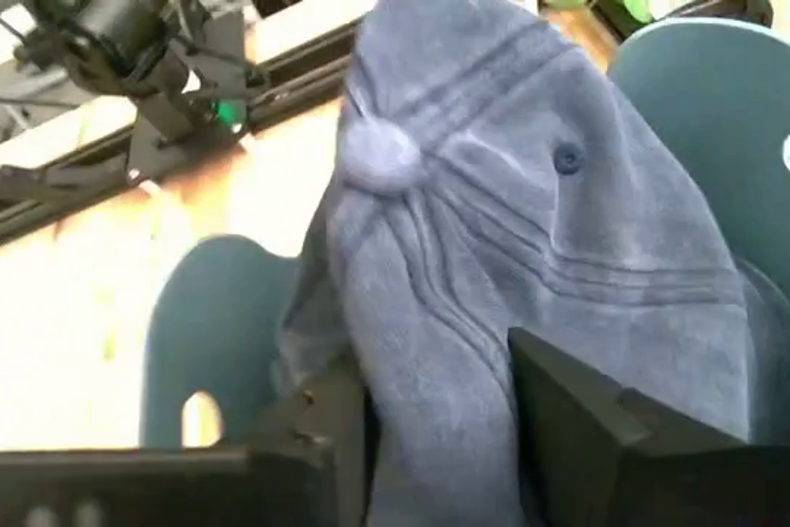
<question>If the gripper were to line up with the cloth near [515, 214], would it shift left or right?</question>
<answer>right</answer>
<question>How far above or below the gripper's pointing line is the cloth in the wrist camera image (inches)? A rough figure will do.</question>
<answer>up 1</answer>
